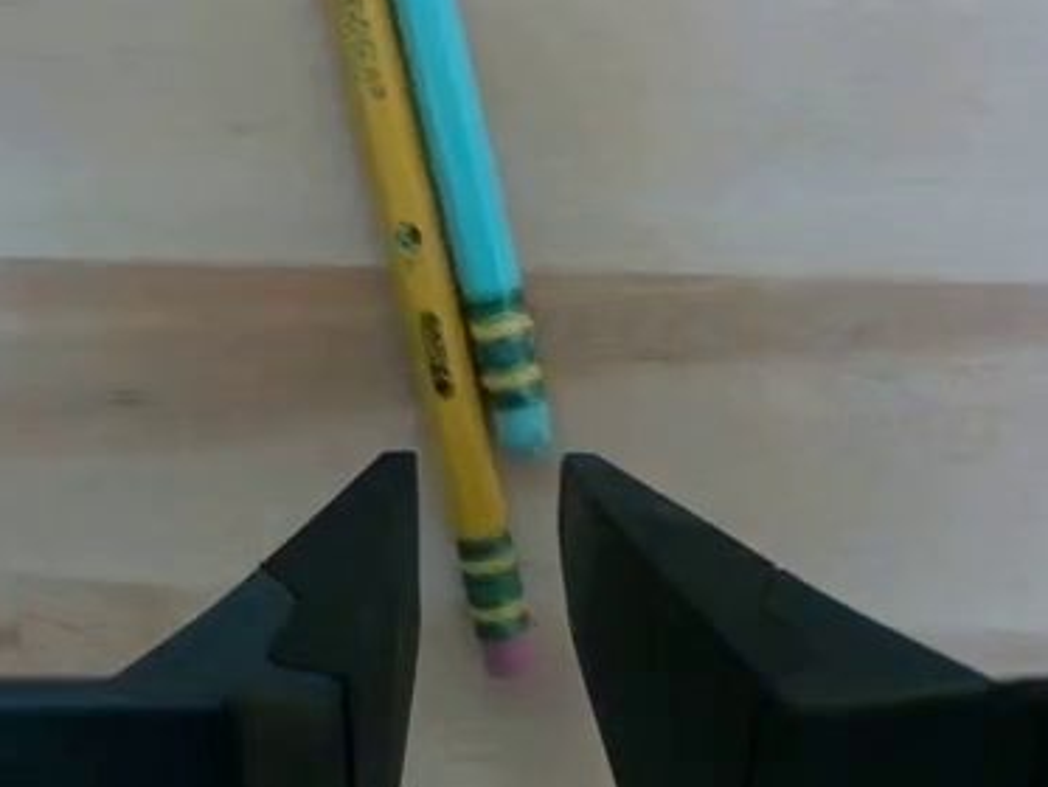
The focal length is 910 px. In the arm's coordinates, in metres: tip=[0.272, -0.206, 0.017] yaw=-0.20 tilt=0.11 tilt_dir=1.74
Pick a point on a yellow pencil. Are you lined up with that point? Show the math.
Yellow pencil: at (394, 186)
Going straight down, the gripper lands at: (489, 471)
Error right in the picture ≈ -0.012 m
Error up in the picture ≈ 0.035 m
Picture right, in the arm's axes = (cos(yaw), sin(yaw)) = (cos(-0.20), sin(-0.20)) = (0.980, -0.199)
Picture up, in the arm's axes = (-sin(yaw), cos(yaw)) = (0.199, 0.980)
Move = error right * picture right + error up * picture up = -0.012 * (0.980, -0.199) + 0.035 * (0.199, 0.980) = (-0.005, 0.037) m
Goal = tip + move = (0.272, -0.206) + (-0.005, 0.037) = (0.267, -0.169) m
Distance to move = sqrt((-0.005)^2 + 0.037^2) = 0.037 m
Lined up (within 0.02 m)? 0.037 >= 0.02, so no
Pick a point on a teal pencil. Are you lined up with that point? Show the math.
Teal pencil: at (442, 99)
Going straight down, the gripper lands at: (489, 471)
Error right in the picture ≈ -0.006 m
Error up in the picture ≈ 0.045 m
Picture right, in the arm's axes = (cos(yaw), sin(yaw)) = (cos(-0.20), sin(-0.20)) = (0.980, -0.199)
Picture up, in the arm's axes = (-sin(yaw), cos(yaw)) = (0.199, 0.980)
Move = error right * picture right + error up * picture up = -0.006 * (0.980, -0.199) + 0.045 * (0.199, 0.980) = (0.003, 0.045) m
Goal = tip + move = (0.272, -0.206) + (0.003, 0.045) = (0.275, -0.161) m
Distance to move = sqrt(0.003^2 + 0.045^2) = 0.045 m
Lined up (within 0.02 m)? 0.045 >= 0.02, so no
